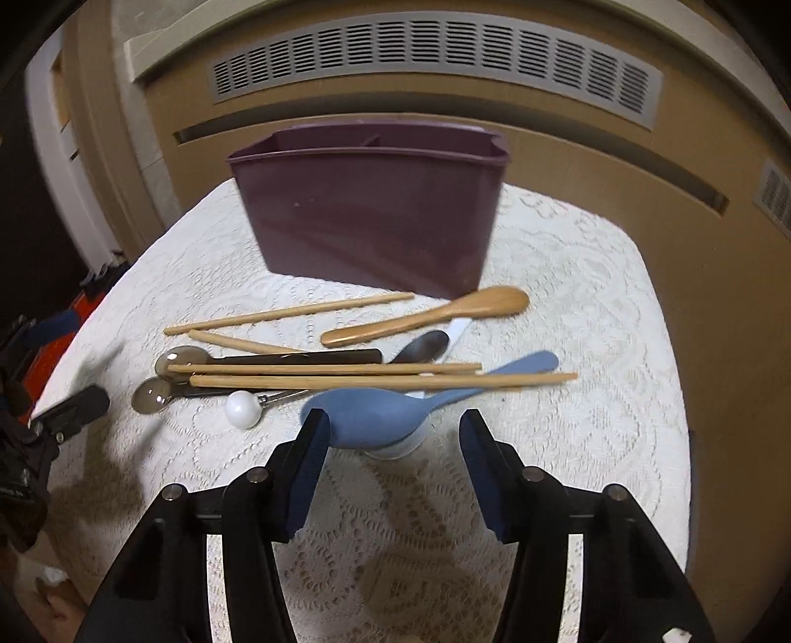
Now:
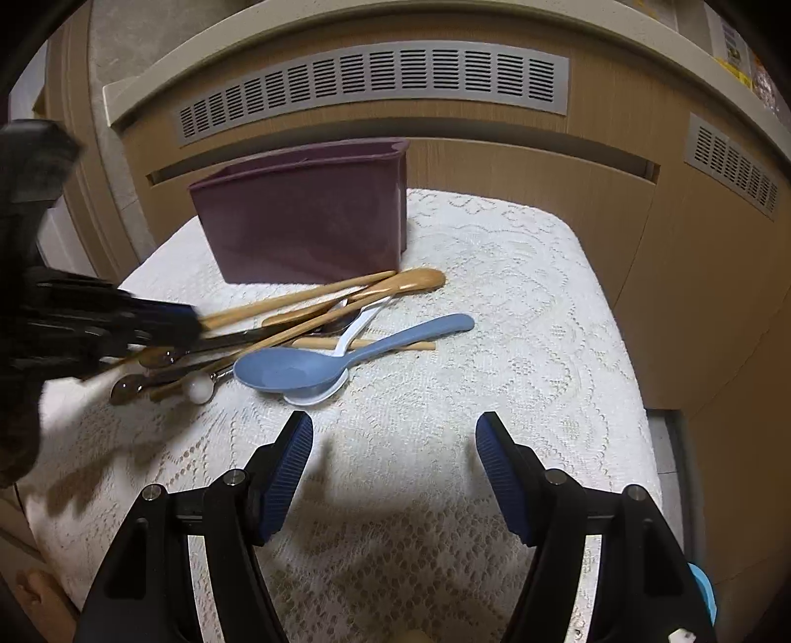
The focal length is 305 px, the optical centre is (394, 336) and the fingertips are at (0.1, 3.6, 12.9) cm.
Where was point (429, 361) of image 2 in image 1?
[515, 407]
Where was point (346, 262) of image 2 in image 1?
[421, 268]
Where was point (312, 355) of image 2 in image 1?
[393, 398]
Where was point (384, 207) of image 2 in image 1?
[479, 217]
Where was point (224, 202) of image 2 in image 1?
[274, 180]
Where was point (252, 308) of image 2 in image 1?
[303, 310]
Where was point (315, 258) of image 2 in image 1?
[382, 257]
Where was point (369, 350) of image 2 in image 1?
[455, 393]
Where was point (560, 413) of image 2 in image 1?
[627, 471]
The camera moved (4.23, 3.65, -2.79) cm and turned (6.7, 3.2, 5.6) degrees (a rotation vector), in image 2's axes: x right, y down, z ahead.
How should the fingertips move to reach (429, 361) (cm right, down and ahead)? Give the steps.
Match in image 1: (515, 407)
Lens distortion: too large to triangulate
Estimated depth: about 18.7 cm
Right of the camera = (x - centre x) * depth / focal length = (429 - 394) * 18.7 / 305 = 2.1 cm
Down from the camera = (y - centre y) * depth / focal length = (361 - 336) * 18.7 / 305 = 1.5 cm
Offset = (right, down, depth) - fingertips = (2.1, 1.5, 18.7) - (0.1, 3.6, 12.9) = (2.0, -2.1, 5.8) cm
Would the fingertips close on that exact spot? no
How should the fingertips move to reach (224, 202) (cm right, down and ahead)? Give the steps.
Match in image 1: (274, 180)
Lens distortion: too large to triangulate
Estimated depth: about 20.0 cm
Right of the camera: about -13.6 cm
Down from the camera: about -10.8 cm
Offset = (right, down, depth) - fingertips = (-13.6, -10.8, 20.0) - (0.1, 3.6, 12.9) = (-13.7, -14.4, 7.1) cm
Would the fingertips close on that exact spot? no
